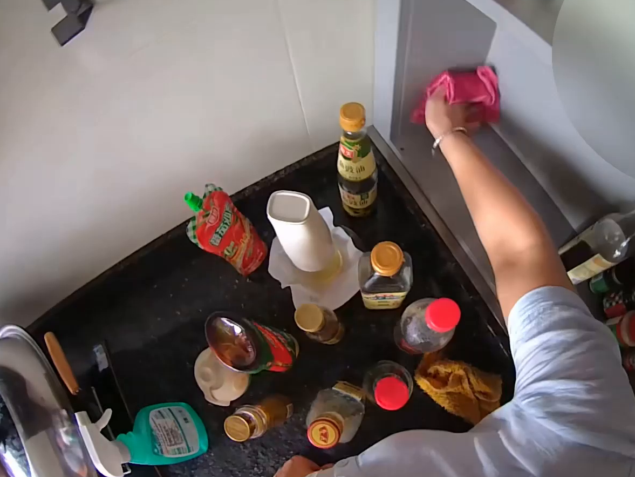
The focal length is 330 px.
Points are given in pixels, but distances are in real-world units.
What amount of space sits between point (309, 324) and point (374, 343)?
8.62 inches

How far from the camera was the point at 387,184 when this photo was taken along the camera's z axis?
22.79 inches

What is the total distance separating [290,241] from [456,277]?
0.903 ft

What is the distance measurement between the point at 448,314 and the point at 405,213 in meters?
0.287

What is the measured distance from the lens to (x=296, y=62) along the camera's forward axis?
0.404m

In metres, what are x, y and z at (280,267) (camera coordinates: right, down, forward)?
(-0.066, 0.051, 0.584)

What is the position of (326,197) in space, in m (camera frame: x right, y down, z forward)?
(0.016, -0.074, 0.608)

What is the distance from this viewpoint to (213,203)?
0.480 metres

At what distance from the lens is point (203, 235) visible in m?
0.480

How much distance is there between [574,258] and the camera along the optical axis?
0.395m

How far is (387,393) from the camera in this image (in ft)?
1.049

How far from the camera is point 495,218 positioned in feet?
1.160

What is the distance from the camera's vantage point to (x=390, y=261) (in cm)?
32.7

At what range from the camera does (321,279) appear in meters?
0.567

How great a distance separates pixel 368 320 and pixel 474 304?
0.176m

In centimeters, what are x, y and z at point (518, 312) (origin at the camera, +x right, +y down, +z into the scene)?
(18.4, 7.5, 26.7)
